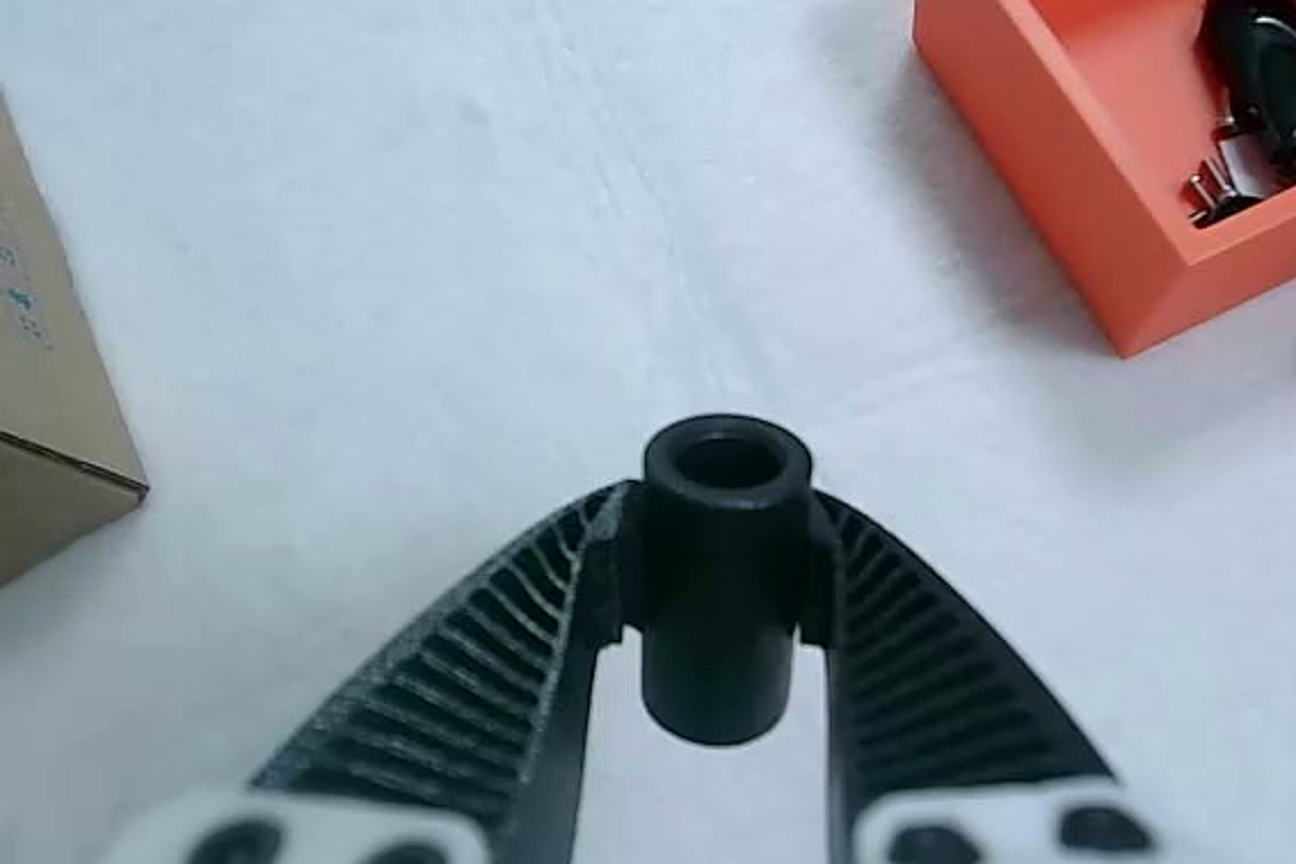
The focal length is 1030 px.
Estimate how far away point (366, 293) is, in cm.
26.1
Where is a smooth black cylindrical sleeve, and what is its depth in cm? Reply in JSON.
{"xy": [725, 604], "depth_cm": 12.3}
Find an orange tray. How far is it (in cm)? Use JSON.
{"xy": [1043, 117], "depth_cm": 21.9}
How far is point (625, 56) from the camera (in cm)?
27.8
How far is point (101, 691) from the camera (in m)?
0.233
